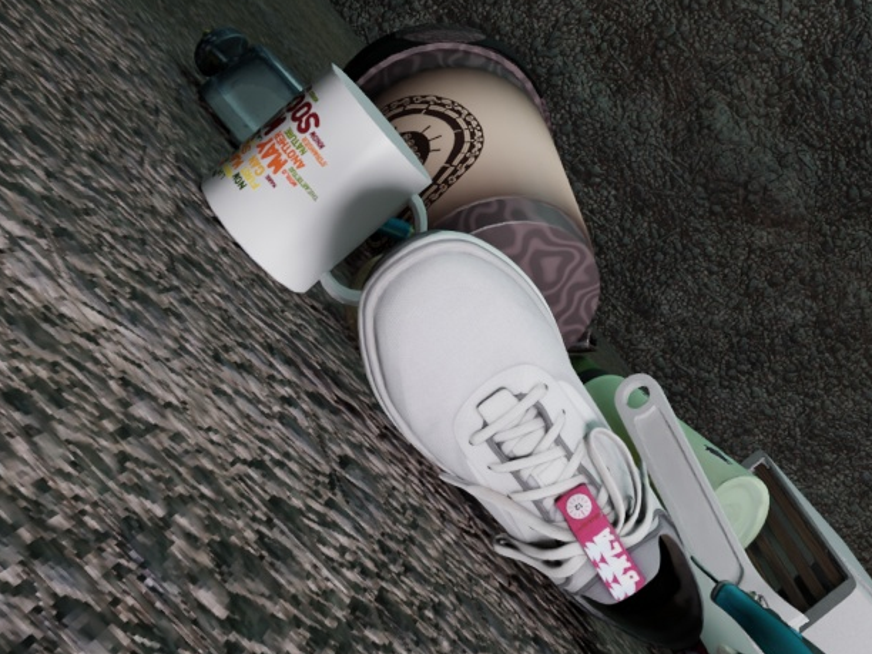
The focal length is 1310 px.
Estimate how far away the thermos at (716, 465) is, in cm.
104.2
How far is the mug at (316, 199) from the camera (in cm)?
67.2
